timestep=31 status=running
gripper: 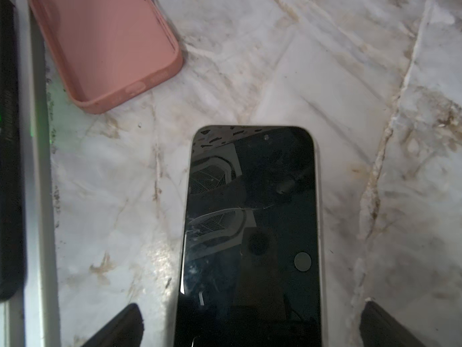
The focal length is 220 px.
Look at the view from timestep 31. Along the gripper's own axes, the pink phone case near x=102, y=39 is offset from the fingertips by 104 mm to the left, 103 mm up and 125 mm forward.
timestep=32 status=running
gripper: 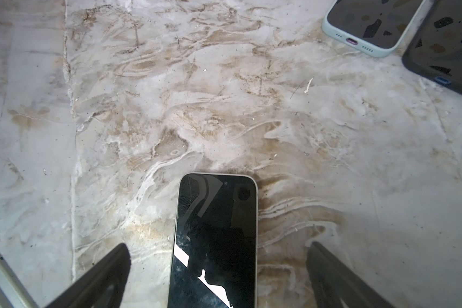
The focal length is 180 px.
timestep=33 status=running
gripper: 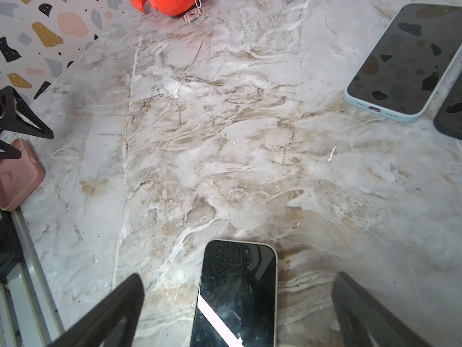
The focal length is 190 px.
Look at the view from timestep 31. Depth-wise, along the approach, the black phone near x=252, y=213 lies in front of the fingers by 40 mm.
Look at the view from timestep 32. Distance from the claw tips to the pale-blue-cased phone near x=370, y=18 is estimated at 247 mm.
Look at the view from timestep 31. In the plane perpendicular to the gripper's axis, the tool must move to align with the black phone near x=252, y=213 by 1 mm to the right and 21 mm up.
